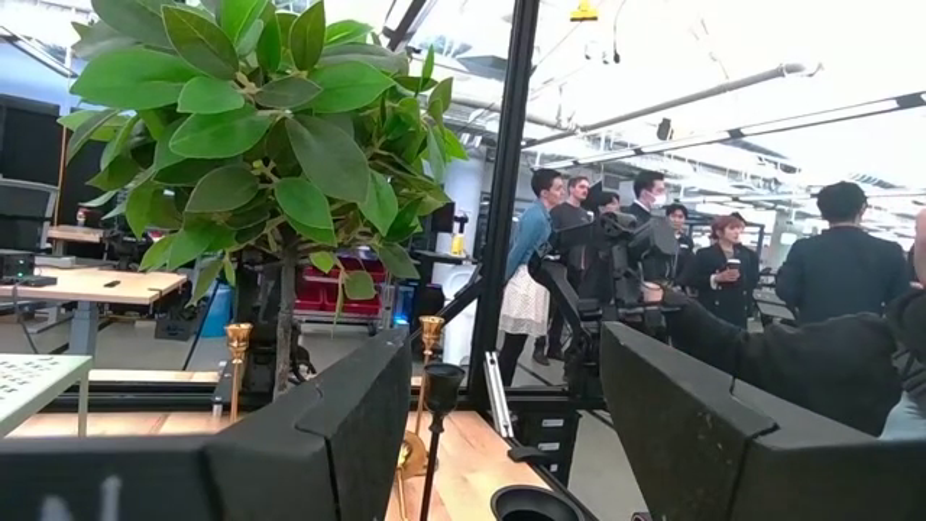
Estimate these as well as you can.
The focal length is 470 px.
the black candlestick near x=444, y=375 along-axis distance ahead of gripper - 17.2 centimetres.
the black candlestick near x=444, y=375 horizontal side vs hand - Left.
